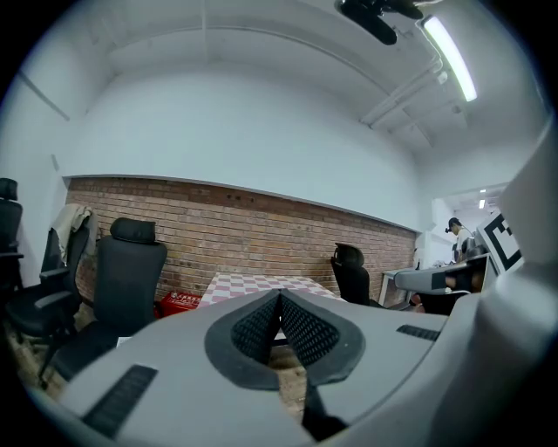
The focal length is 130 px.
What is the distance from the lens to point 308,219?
3.974 ft

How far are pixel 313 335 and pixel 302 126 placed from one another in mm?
1491

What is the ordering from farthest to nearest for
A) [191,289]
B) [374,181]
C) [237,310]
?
1. [374,181]
2. [191,289]
3. [237,310]

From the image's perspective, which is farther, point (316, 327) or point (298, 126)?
point (298, 126)

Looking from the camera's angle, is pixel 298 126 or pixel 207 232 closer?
pixel 207 232

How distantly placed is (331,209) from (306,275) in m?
0.71

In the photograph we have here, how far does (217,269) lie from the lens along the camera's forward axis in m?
0.96

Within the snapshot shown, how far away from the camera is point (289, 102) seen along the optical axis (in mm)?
1102

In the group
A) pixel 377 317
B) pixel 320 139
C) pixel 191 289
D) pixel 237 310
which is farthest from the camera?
pixel 320 139

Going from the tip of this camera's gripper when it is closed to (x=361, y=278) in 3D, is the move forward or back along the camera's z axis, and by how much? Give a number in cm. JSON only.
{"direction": "forward", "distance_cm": 65.5}

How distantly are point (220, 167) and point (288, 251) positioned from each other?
87.6cm

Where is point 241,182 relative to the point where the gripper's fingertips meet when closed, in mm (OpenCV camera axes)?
(-278, -360, 822)

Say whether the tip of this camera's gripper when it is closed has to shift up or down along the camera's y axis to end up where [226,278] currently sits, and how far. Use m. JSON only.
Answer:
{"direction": "down", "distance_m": 0.335}

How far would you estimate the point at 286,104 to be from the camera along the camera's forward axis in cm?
108.8

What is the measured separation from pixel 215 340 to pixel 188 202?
1.15 meters

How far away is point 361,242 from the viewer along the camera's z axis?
55.02 inches

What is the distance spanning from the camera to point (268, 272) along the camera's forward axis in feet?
3.53

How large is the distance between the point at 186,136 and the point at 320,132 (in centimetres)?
125.6

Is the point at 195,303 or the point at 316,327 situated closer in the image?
the point at 316,327

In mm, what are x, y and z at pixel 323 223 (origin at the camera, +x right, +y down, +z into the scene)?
(449, -11, 1257)

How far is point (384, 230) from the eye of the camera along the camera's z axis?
1.56 m

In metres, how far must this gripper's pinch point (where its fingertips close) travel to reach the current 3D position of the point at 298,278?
1.07

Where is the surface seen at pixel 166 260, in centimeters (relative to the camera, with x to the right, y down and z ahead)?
(-89.3, 29.2, 85.1)

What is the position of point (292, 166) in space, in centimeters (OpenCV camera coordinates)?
(11.9, -48.9, 105.4)

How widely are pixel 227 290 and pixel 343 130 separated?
1.94 meters

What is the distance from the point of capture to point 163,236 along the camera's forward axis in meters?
0.86

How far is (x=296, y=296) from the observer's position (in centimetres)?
9.5
